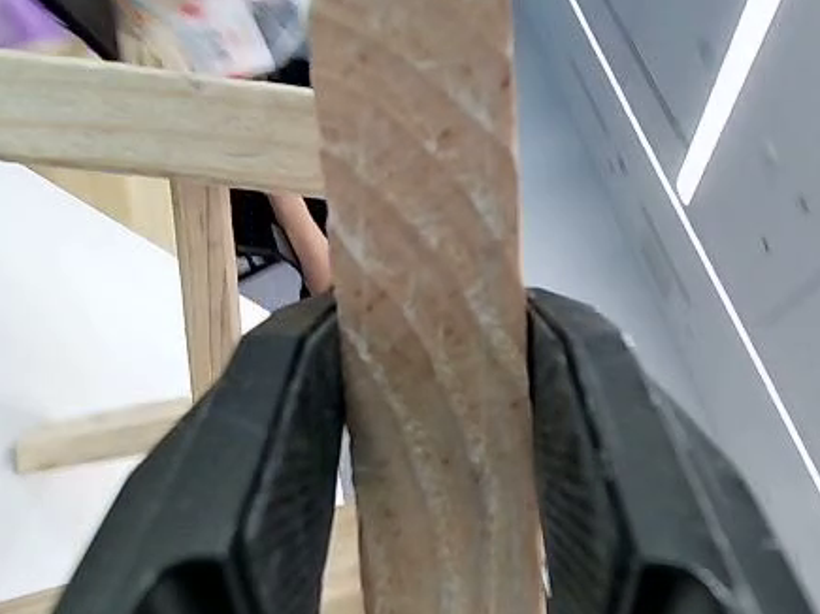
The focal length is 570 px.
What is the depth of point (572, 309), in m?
0.079
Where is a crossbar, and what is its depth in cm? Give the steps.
Position in the image: (44, 102)
Endpoints: (56, 165), (67, 60)
Span in pixels = sqrt((67 - 56)^2 + (165 - 60)^2) = 106 px
Actual span: about 2.0 cm
Distance from the camera = focal length * actual span / span in pixels = 570 * 2.0 / 106 = 10.8 cm
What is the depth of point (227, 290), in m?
0.166
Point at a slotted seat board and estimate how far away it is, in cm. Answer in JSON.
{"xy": [415, 134], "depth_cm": 8.0}
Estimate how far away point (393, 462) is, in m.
0.083
